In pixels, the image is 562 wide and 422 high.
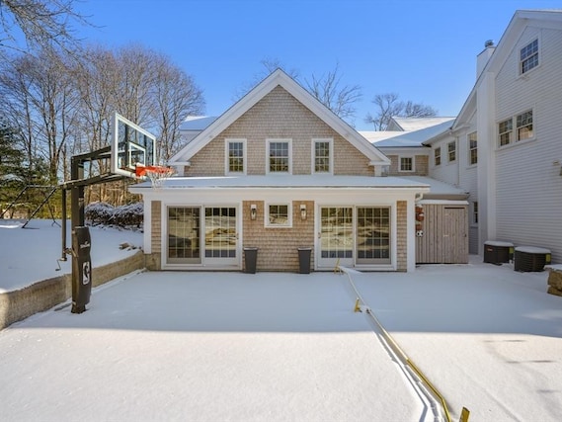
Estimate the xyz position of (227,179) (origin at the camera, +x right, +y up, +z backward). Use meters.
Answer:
(-1.89, 1.12, -11.11)

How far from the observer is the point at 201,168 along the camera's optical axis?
38.8ft

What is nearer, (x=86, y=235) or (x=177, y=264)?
(x=86, y=235)

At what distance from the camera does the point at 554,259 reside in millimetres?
10441

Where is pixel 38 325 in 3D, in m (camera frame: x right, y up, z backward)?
(-3.94, -1.85, -5.05)

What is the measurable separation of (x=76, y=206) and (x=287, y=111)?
8202 millimetres

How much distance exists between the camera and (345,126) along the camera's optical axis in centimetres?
1170

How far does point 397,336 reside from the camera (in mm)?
4819

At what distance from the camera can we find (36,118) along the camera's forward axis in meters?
22.4

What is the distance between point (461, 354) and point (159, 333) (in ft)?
14.1

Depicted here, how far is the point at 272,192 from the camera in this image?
1018 cm

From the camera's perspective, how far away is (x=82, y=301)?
18.8ft

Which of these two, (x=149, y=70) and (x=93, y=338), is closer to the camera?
(x=93, y=338)

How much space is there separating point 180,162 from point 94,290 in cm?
565

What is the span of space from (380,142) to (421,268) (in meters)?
8.67

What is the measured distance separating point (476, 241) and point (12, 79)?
93.5 feet

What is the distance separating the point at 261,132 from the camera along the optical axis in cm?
1191

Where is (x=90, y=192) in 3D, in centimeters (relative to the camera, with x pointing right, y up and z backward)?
(-1390, 138, -2276)

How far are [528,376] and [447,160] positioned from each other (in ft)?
47.4

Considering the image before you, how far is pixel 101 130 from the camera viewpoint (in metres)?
24.2

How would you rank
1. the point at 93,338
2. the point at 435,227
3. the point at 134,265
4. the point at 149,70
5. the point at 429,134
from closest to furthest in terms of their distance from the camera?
the point at 93,338, the point at 134,265, the point at 435,227, the point at 429,134, the point at 149,70

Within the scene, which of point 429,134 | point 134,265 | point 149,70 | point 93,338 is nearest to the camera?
point 93,338
